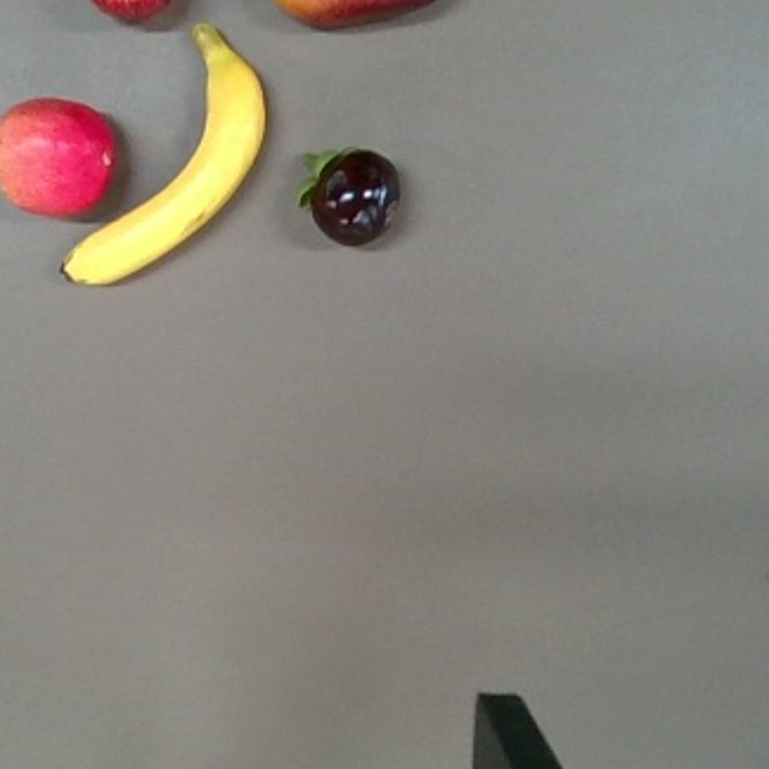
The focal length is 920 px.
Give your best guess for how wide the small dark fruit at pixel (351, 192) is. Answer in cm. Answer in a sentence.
The small dark fruit at pixel (351, 192) is approximately 6.3 centimetres in width.
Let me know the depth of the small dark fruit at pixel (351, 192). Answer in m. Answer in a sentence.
The small dark fruit at pixel (351, 192) appears at a camera distance of 0.579 metres.
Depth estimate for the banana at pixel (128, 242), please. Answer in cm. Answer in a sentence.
The banana at pixel (128, 242) is at a depth of 60.9 centimetres.
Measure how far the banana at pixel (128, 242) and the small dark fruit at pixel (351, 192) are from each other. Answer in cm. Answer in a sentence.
From the banana at pixel (128, 242) to the small dark fruit at pixel (351, 192) it is 15.0 centimetres.
